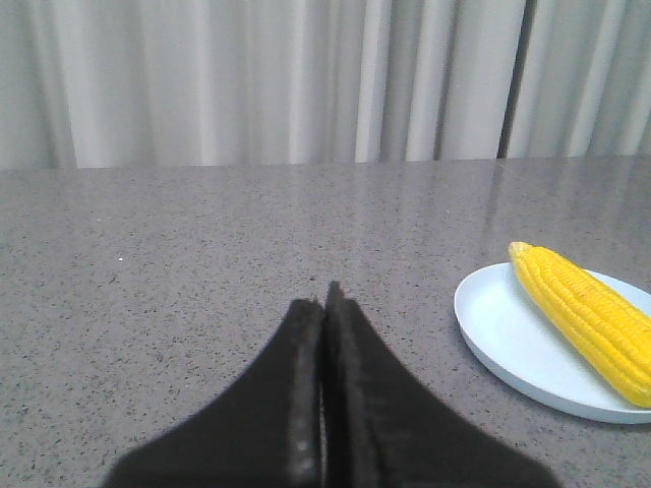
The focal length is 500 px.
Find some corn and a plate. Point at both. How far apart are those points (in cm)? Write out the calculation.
Corn: pixel (589, 314), depth: about 35.8 cm
Plate: pixel (508, 341), depth: about 38.6 cm
Gap in the image plane: about 5.4 cm
Depth gap = 38.6 - 35.8 = 2.8 cm
Distance = sqrt(gap in the image plane^2 + depth gap^2) = sqrt(5.4^2 + 2.8^2) = 6.1 cm
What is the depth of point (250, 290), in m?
0.45
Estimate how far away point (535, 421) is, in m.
0.32
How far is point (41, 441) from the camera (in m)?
0.29
